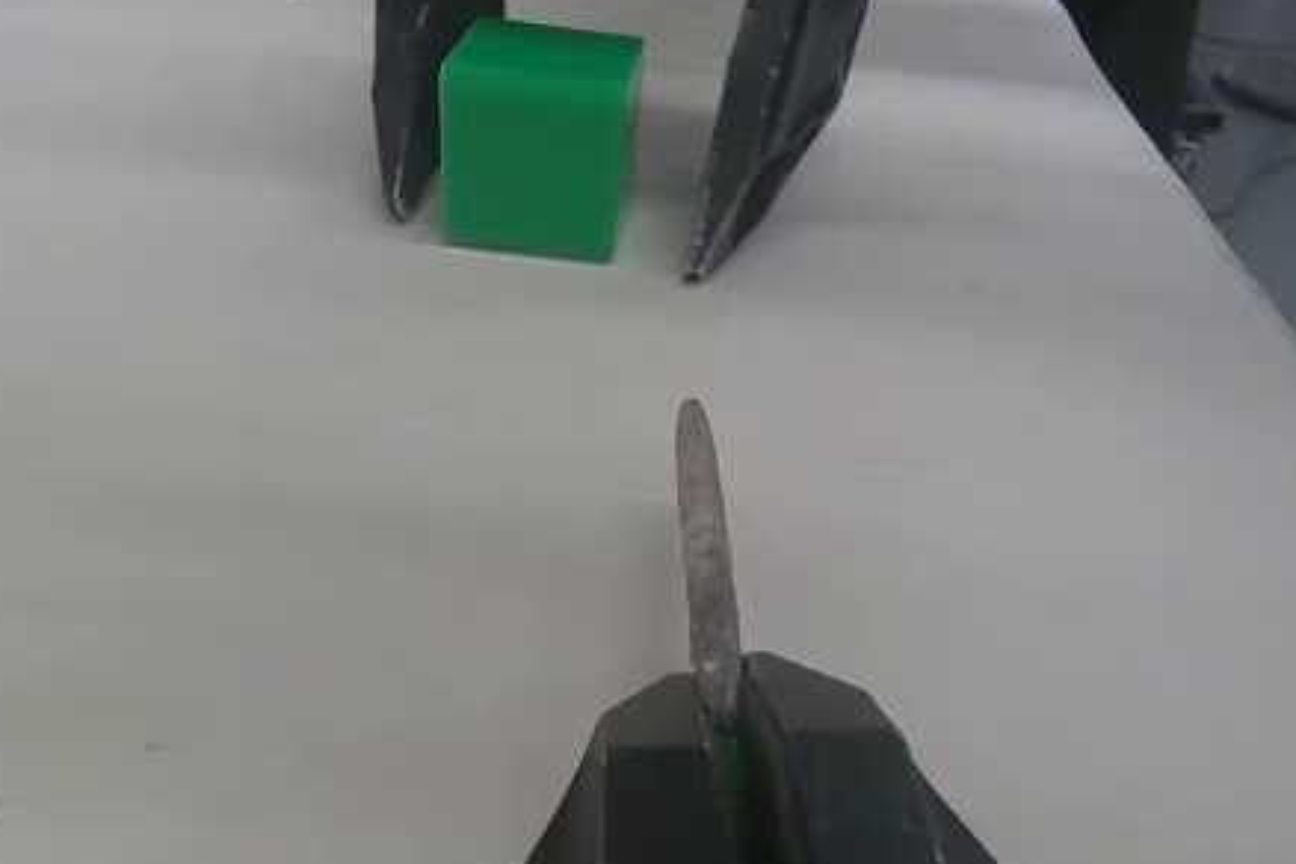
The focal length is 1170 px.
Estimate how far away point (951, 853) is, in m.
0.070
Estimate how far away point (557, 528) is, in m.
0.138
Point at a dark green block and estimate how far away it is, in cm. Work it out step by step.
Position in the image: (537, 96)
Endpoints: (523, 249), (545, 28)
Apparent size = sqrt((545 - 523)^2 + (249 - 28)^2) = 222 px
Physical size: about 3.5 cm
Depth = focal length * physical size / apparent size = 1170 * 3.5 / 222 = 18.4 cm
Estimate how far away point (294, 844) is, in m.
0.103
